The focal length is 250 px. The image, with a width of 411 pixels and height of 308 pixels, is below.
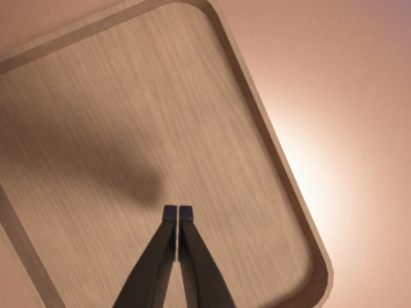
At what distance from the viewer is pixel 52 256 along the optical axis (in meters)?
0.194

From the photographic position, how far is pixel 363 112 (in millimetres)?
231

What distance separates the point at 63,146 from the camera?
186mm

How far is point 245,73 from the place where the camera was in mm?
185

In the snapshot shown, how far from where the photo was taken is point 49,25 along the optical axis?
0.176 meters

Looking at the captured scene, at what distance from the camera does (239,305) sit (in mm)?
226

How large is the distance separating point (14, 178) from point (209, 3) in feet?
0.635

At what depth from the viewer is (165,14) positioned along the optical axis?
7.40 inches

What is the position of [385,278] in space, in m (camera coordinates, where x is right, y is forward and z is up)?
(0.160, 0.253, -0.110)

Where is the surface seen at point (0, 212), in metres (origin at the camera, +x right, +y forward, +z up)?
(-0.144, 0.170, -0.040)

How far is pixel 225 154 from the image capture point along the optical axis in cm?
21.0

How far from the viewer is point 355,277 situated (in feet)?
0.811

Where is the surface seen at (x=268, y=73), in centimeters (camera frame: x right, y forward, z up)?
(5.1, 21.1, 6.7)
